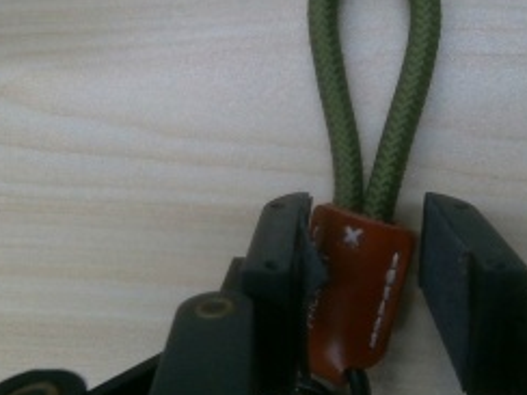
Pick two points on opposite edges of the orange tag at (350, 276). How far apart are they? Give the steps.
True size ≈ 3.2 cm
Edge pixels: (324, 378), (366, 219)
Apparent size = sqrt((366 - 324)^2 + (378 - 219)^2) = 164 px
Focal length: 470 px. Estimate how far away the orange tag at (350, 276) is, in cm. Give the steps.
Depth = focal length * true size / apparent size = 470 * 3.2 / 164 = 9.2 cm
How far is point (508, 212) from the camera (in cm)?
11.2
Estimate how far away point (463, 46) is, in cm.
11.0
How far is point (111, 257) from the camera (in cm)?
12.6
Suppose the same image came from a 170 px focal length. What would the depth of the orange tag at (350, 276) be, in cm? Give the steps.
Depth = focal length * true size / apparent size = 170 * 3.2 / 164 = 3.3 cm
